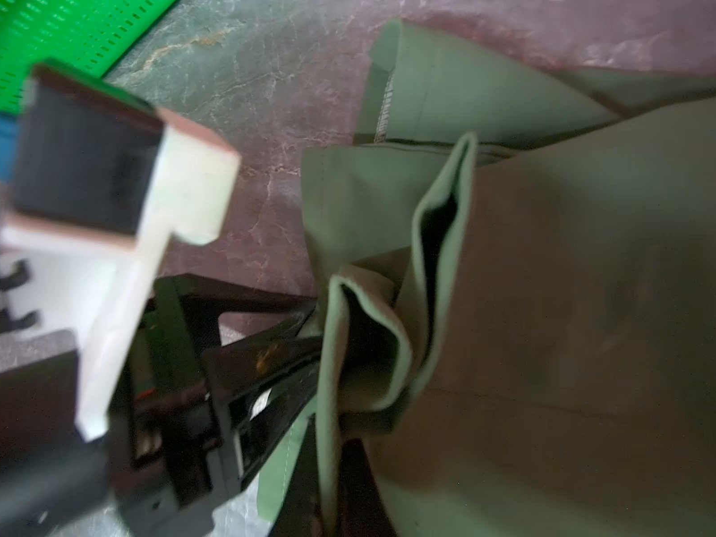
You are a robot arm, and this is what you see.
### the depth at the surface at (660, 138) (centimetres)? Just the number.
12.5

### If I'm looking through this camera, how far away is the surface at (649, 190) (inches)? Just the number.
5.0

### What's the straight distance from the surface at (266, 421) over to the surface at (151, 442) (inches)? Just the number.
2.3

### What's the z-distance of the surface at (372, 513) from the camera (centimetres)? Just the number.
6.1

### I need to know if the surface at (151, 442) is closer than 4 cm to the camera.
No.

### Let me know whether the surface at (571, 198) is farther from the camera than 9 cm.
Yes.

